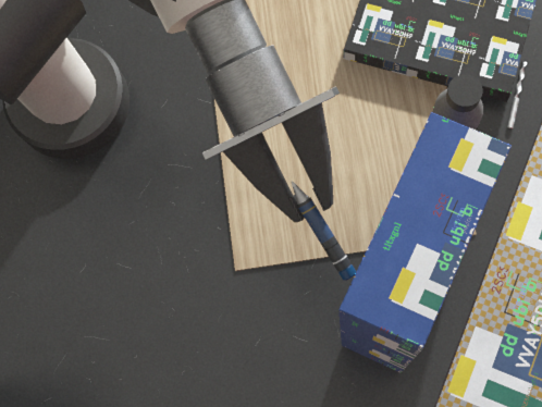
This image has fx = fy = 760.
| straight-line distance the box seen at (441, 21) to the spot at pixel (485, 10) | 1.9 inches |
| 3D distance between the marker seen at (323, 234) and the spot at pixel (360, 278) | 2.4 inches |
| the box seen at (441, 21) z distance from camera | 31.4 inches |
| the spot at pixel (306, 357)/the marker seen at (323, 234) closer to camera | the marker seen at (323, 234) |
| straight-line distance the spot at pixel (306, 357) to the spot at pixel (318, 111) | 11.3 inches |
